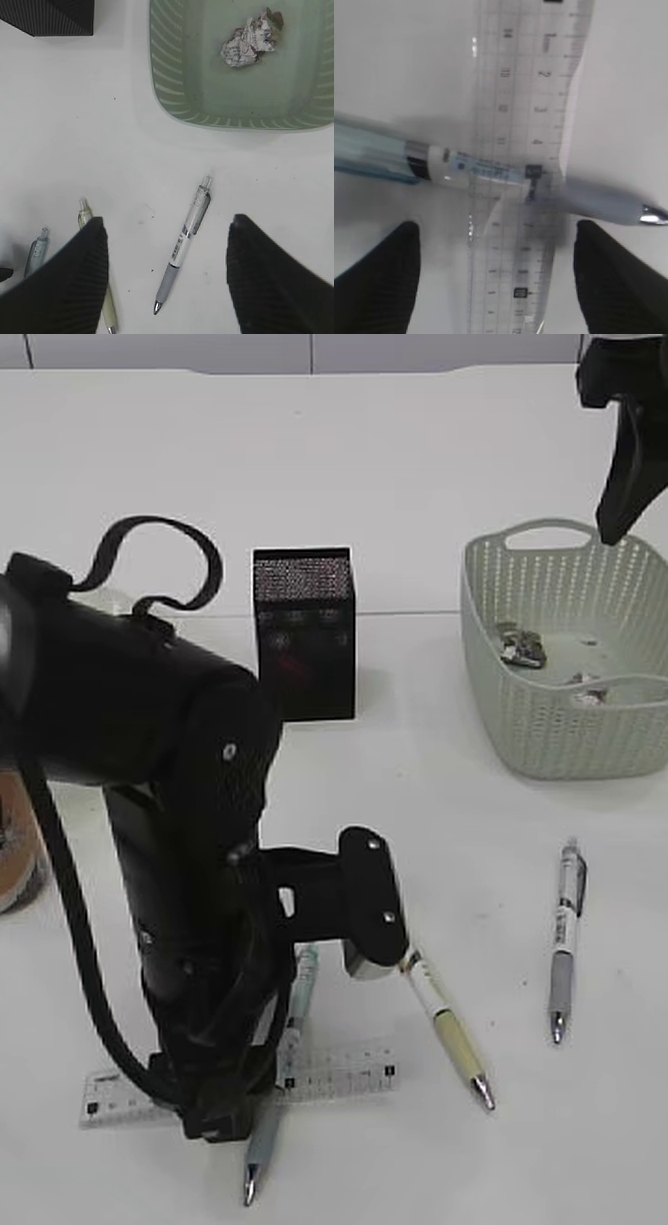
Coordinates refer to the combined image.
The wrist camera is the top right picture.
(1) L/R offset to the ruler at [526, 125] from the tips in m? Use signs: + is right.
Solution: 0.008
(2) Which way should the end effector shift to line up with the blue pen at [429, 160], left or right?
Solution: left
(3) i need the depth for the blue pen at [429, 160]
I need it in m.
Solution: 0.105
